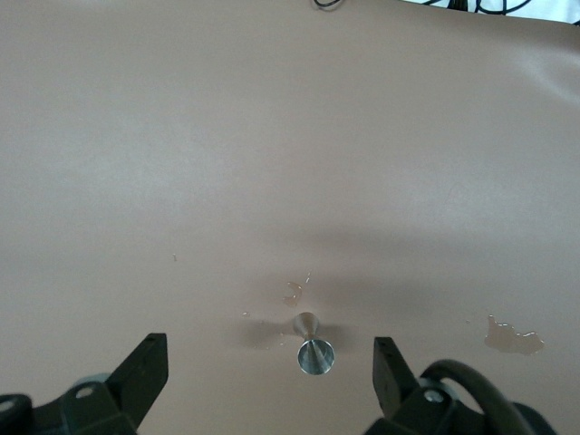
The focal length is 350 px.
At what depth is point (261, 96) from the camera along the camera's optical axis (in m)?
0.54

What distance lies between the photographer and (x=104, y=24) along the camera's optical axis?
51.5 cm

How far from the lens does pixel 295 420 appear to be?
0.57 metres

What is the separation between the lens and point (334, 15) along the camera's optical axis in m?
0.54

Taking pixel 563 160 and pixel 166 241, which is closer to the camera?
pixel 166 241

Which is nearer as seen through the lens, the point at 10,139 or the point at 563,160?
the point at 10,139

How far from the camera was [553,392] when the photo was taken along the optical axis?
60.7 centimetres

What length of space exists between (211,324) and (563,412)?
627 millimetres

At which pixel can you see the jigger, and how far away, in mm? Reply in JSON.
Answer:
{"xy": [313, 344], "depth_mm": 467}

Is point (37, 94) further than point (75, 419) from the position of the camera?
Yes

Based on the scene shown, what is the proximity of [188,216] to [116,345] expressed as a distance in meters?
0.23

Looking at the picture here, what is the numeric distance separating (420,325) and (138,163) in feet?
1.70

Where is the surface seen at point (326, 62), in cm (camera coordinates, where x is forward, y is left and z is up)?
(54.4, -5.3, 24.8)

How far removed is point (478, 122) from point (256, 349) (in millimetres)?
513

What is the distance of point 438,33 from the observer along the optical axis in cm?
55.5

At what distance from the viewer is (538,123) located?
0.58 meters

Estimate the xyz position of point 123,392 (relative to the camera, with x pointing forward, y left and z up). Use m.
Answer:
(0.115, 0.056, -0.057)

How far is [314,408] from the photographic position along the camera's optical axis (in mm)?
574
